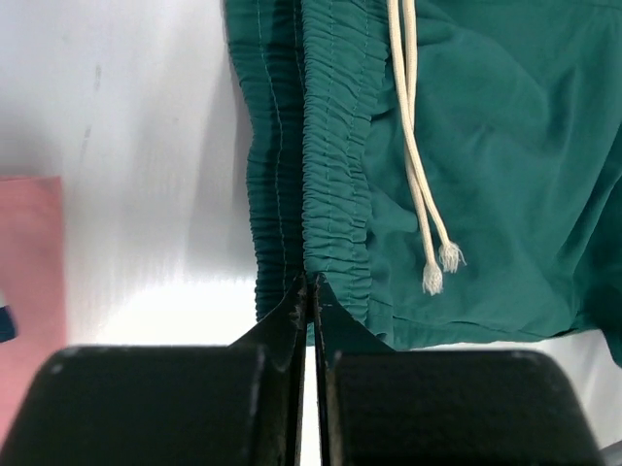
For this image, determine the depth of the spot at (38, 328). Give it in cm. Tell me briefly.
Maybe 14.1cm.

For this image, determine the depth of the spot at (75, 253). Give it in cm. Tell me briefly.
Maybe 16.4cm.

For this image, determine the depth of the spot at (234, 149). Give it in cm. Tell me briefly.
Maybe 18.8cm.

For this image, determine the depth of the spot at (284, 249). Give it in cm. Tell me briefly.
Maybe 17.4cm.

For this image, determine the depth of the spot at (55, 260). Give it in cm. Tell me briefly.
Maybe 14.9cm.

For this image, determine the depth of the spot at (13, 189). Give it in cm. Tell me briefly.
Maybe 13.1cm.

